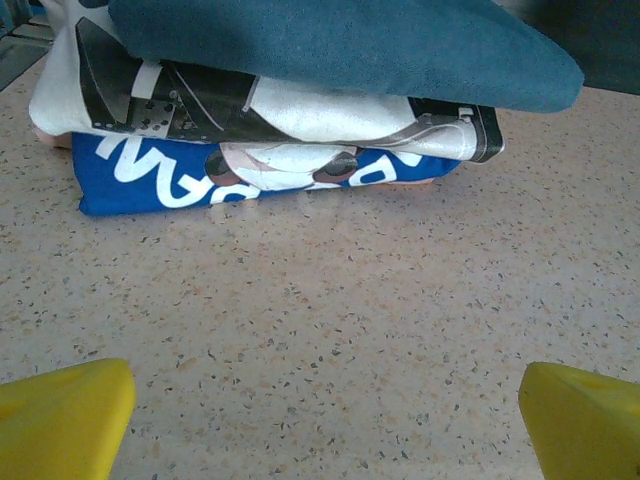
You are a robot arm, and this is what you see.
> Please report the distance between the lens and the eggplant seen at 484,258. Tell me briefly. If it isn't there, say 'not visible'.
not visible
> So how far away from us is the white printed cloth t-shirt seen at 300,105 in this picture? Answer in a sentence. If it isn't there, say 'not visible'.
The estimated depth of the white printed cloth t-shirt seen at 300,105 from the camera is 7.0 inches.
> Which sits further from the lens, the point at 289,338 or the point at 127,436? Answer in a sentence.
Of the point at 127,436 and the point at 289,338, the one farther from the camera is the point at 289,338.
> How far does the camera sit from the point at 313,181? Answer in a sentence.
The distance from the camera to the point at 313,181 is 9.0 inches.
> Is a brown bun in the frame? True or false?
False.
